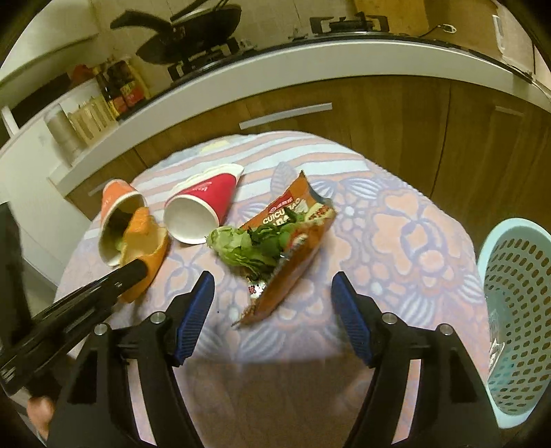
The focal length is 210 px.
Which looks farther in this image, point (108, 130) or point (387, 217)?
point (108, 130)

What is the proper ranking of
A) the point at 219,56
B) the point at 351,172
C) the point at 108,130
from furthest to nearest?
the point at 108,130
the point at 219,56
the point at 351,172

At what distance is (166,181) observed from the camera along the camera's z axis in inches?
10.81

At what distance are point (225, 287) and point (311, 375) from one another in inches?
3.52

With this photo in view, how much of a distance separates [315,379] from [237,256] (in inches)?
3.61

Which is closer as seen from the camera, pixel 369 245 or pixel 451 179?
pixel 369 245

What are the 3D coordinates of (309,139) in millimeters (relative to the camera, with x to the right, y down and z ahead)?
(41, -99, 233)

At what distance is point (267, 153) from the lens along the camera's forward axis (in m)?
0.234

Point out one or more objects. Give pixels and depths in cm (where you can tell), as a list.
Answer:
- blue basket (517, 310)
- snack wrapper (293, 241): 9.0 cm

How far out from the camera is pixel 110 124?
1.733ft

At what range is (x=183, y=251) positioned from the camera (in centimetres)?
18.8

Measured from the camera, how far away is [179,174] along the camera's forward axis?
0.900 feet

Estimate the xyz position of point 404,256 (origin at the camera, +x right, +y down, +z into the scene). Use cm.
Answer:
(9.1, 2.2, 12.7)

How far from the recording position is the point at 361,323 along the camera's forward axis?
75 mm

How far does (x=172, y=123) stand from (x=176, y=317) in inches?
12.56

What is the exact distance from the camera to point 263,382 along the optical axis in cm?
10.4

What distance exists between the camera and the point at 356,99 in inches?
10.26

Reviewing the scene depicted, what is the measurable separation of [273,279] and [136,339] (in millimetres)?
68
